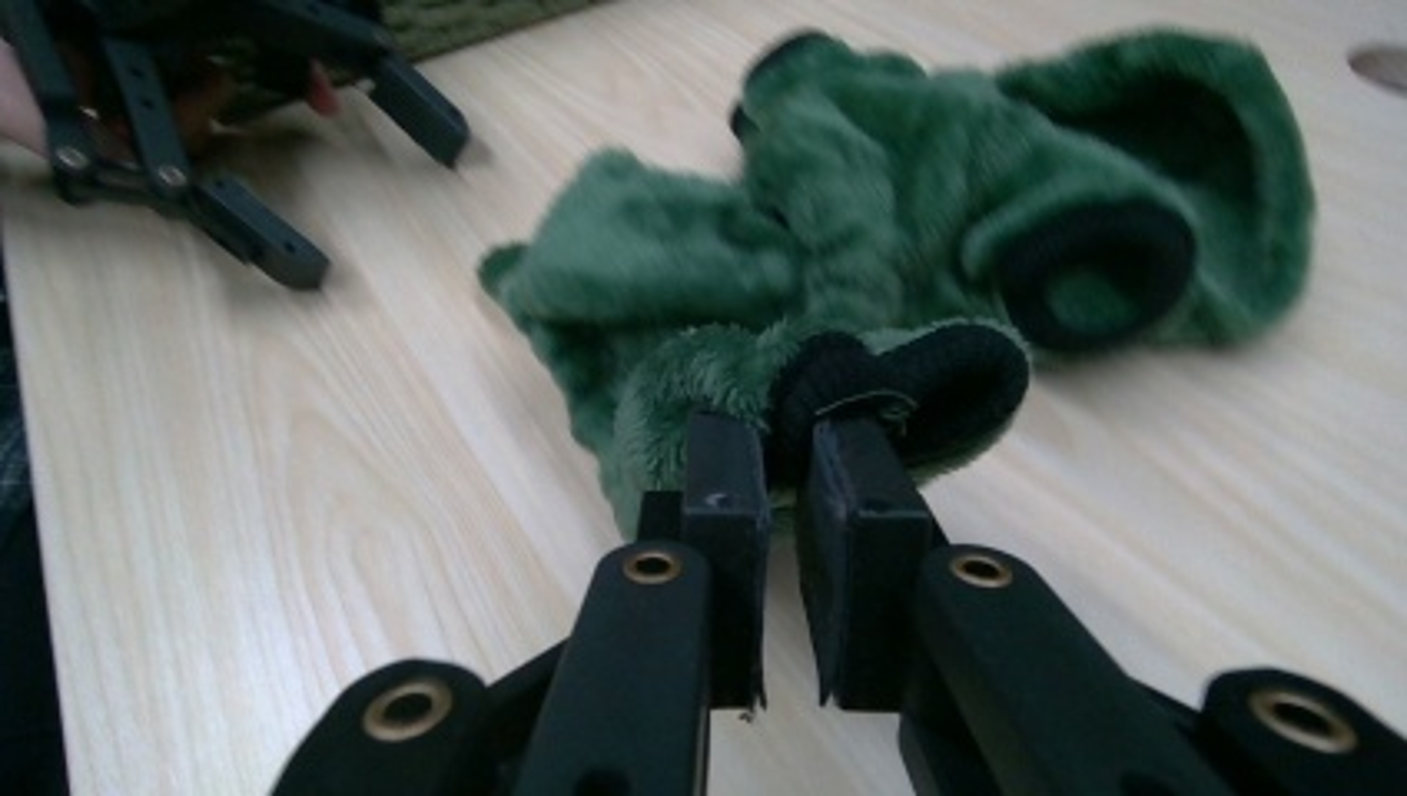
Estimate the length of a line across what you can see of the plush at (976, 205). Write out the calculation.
True size ≈ 22.2 cm
Edges: (563, 391), (1272, 73)
Size in pixels = √((1272 - 563)² + (391 - 73)²) = 777 px
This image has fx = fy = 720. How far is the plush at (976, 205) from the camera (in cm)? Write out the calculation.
Depth = focal length · true size / size in pixels = 720 · 22.2 / 777 = 20.6 cm
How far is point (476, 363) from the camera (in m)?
0.225
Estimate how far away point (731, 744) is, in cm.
15.3
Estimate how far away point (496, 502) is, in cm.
19.3
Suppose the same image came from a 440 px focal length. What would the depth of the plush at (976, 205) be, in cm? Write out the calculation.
Depth = focal length · true size / size in pixels = 440 · 22.2 / 777 = 12.6 cm
